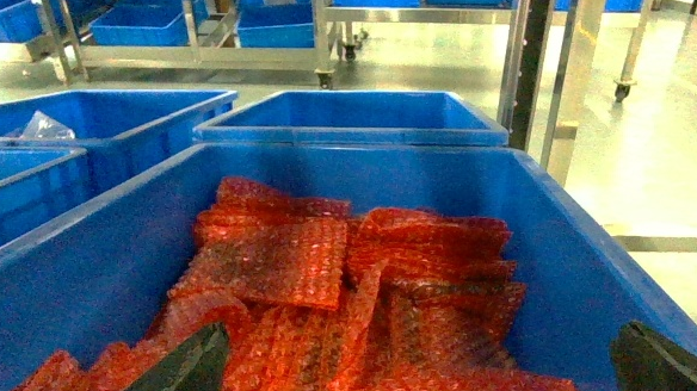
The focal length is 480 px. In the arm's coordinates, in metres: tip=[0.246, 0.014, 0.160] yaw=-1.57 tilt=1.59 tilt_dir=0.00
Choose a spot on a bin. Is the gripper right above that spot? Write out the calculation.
Bin: at (580, 255)
Going straight down, the gripper lands: below the image
Error right in the image: about 0.116 m
Error up in the image: about 0.176 m
Image right, in the arm's axes = (cos(yaw), sin(yaw)) = (cos(-1.57), sin(-1.57)) = (0.001, -1.000)
Image up, in the arm's axes = (-sin(yaw), cos(yaw)) = (1.000, 0.001)
Move = error right * image right + error up * image up = 0.116 * (0.001, -1.000) + 0.176 * (1.000, 0.001) = (0.176, -0.116) m
New position = tip + move = (0.246, 0.014) + (0.176, -0.116) = (0.422, -0.102) m
Distance to move = sqrt(0.176^2 + (-0.116)^2) = 0.211 m
Lined up (within 0.02 m)? 0.211 >= 0.02, so no
